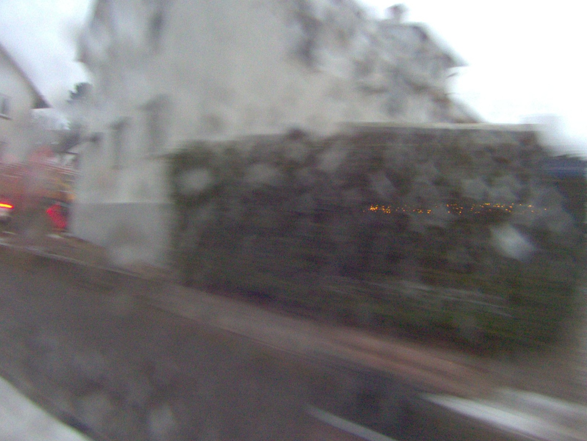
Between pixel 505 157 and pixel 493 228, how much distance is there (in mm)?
623

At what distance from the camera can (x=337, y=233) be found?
4052mm

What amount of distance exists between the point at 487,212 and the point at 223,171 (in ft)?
10.5

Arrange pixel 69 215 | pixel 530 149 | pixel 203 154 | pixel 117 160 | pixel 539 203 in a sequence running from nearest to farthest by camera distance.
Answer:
1. pixel 539 203
2. pixel 530 149
3. pixel 203 154
4. pixel 117 160
5. pixel 69 215

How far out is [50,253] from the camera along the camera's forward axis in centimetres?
723

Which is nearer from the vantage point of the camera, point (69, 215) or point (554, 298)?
point (554, 298)

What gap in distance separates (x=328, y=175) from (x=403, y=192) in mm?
855

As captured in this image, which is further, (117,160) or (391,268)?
(117,160)

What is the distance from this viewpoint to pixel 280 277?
4391 millimetres

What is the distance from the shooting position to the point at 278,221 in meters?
4.42

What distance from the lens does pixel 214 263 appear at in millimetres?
4844

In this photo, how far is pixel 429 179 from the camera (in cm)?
346

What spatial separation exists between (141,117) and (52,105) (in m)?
23.0

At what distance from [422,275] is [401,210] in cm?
73

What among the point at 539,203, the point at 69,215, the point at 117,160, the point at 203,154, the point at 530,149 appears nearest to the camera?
the point at 539,203

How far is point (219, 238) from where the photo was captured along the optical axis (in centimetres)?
504

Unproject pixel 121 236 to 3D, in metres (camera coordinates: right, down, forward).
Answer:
(-4.14, 0.38, 8.72)

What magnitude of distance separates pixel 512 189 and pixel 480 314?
1.21 meters

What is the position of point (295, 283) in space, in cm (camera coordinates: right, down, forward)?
(2, 71, 425)

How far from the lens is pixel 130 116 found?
30.4 ft

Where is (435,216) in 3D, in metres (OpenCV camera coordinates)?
(1.34, -0.04, 3.43)

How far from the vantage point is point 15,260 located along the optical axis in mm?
7112

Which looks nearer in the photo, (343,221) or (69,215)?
(343,221)
